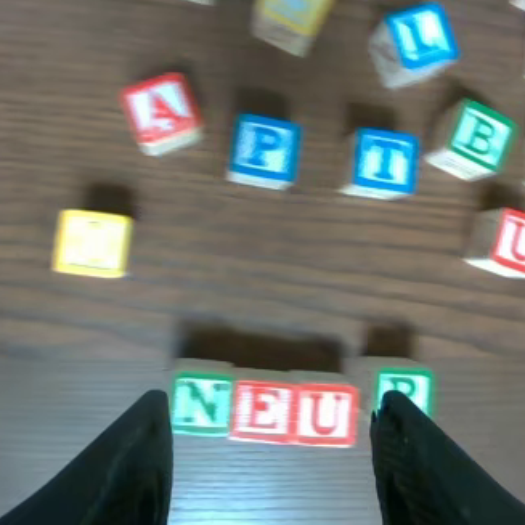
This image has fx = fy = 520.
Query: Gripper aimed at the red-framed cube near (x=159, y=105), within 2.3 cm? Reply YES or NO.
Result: NO
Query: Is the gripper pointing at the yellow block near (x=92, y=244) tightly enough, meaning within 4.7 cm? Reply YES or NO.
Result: NO
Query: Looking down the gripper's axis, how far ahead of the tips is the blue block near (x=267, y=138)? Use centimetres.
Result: 18.1
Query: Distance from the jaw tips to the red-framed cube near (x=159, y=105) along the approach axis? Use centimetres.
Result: 18.3
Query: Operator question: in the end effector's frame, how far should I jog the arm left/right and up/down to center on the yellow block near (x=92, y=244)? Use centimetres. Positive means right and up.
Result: -8.3, -3.9
